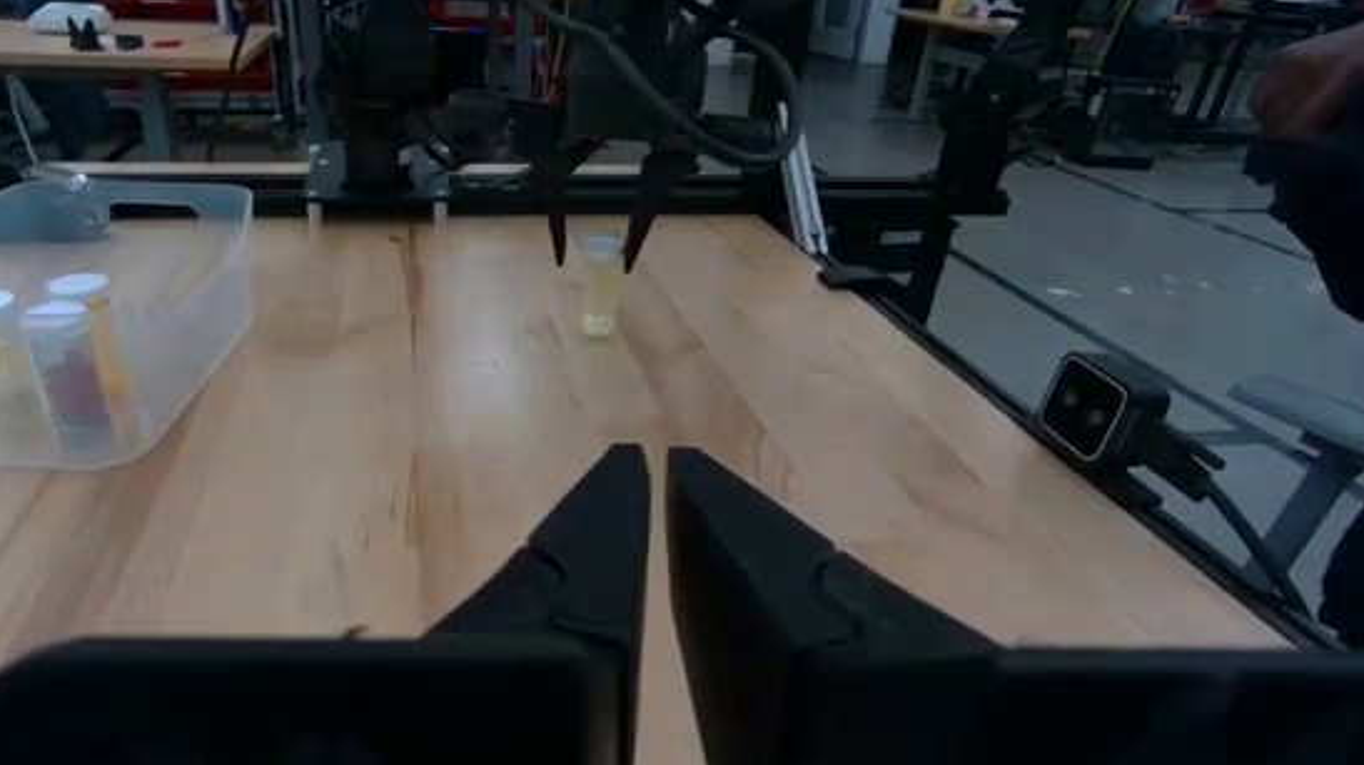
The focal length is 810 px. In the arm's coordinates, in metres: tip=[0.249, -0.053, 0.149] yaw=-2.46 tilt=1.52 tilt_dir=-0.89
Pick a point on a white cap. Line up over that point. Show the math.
White cap: pixel (76, 285)
Going straight down, the gripper lands: below the picture
Error right in the picture ≈ -0.259 m
Error up in the picture ≈ 0.277 m
Picture right, in the arm's axes = (cos(yaw), sin(yaw)) = (cos(-2.46), sin(-2.46)) = (-0.777, -0.630)
Picture up, in the arm's axes = (-sin(yaw), cos(yaw)) = (0.630, -0.777)
Move = error right * picture right + error up * picture up = -0.259 * (-0.777, -0.630) + 0.277 * (0.630, -0.777) = (0.376, -0.052) m
Target = tip + move = (0.249, -0.053) + (0.376, -0.052) = (0.625, -0.105) m
Distance to move = sqrt(0.376^2 + (-0.052)^2) = 0.380 m
Lined up before moving (within 0.02 m)? 0.380 >= 0.02, so no
